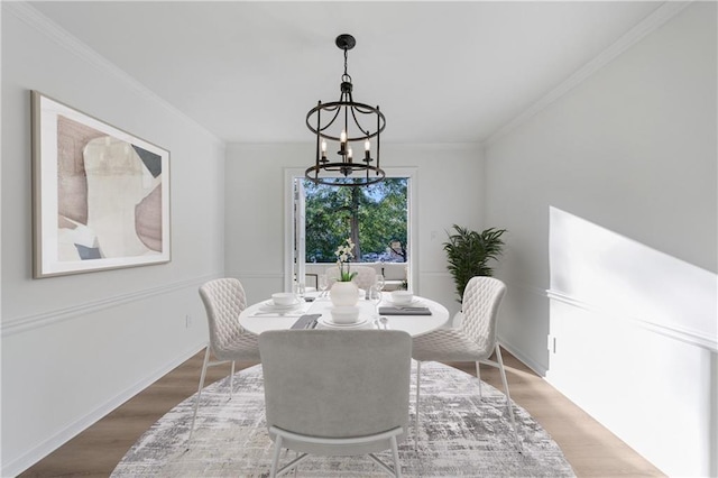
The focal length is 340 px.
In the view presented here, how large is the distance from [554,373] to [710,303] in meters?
1.41

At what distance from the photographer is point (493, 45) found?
2.04 m

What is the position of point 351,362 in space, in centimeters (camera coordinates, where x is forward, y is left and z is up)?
(113, 2, -41)

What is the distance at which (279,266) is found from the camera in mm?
4184

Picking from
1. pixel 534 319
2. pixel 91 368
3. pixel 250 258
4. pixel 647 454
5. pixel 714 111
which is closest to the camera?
pixel 714 111

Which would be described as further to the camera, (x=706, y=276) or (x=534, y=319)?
(x=534, y=319)

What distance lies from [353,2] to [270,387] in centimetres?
177

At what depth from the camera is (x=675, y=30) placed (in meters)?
1.67

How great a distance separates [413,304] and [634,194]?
140 centimetres

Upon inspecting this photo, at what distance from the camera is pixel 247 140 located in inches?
161

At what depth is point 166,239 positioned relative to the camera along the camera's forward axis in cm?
295

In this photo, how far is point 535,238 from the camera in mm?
2980

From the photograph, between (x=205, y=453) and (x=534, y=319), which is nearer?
(x=205, y=453)

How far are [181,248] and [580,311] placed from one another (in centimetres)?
338

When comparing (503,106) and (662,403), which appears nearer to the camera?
(662,403)

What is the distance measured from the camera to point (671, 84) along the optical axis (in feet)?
5.53

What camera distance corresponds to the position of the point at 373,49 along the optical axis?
2070 millimetres

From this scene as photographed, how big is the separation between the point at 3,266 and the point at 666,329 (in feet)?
10.7

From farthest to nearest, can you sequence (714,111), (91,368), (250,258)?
(250,258)
(91,368)
(714,111)

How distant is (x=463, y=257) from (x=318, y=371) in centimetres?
279

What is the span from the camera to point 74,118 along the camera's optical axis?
199cm

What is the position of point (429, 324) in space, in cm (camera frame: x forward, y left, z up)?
(171, -35, -43)

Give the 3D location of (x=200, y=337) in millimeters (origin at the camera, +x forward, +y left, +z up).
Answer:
(3594, 1677, -1037)
